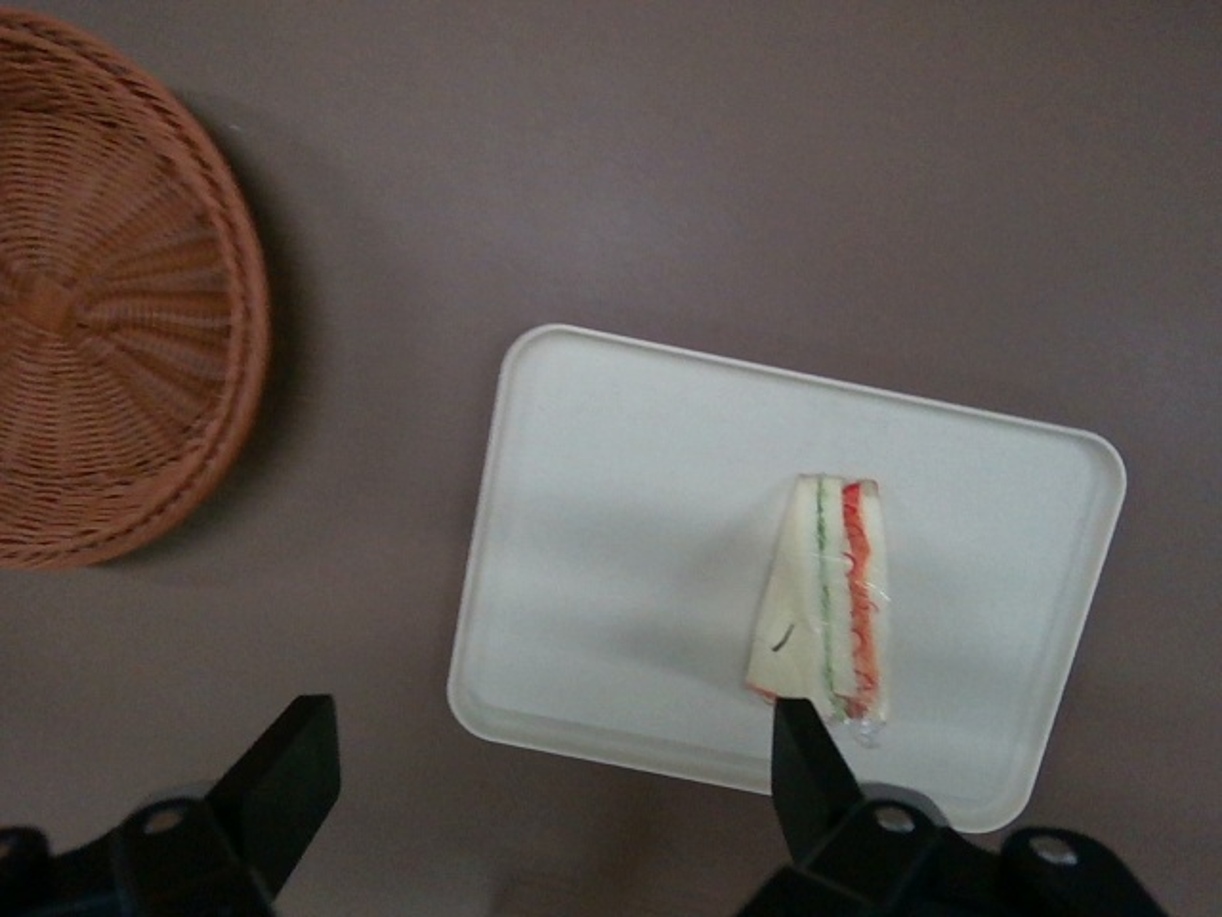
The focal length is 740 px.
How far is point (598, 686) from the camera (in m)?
0.472
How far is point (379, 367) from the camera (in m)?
0.445
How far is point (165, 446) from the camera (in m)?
0.440
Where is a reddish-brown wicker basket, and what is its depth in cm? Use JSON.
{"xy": [134, 285], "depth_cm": 42.5}
